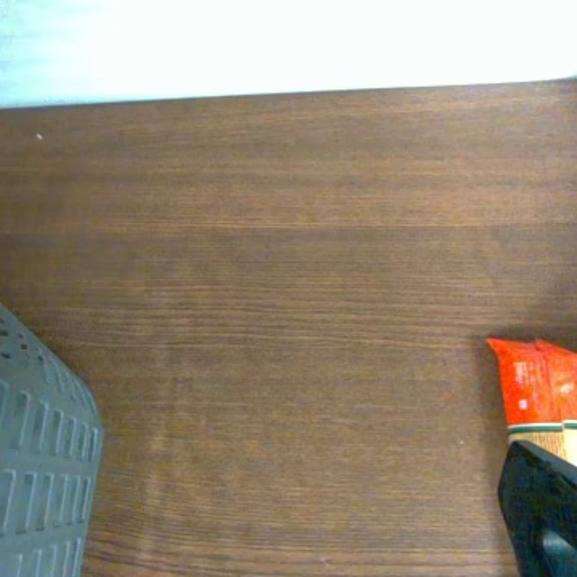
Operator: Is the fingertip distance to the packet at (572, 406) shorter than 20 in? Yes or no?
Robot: yes
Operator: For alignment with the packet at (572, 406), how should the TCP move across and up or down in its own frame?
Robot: right: 8.5 in; down: 5.9 in
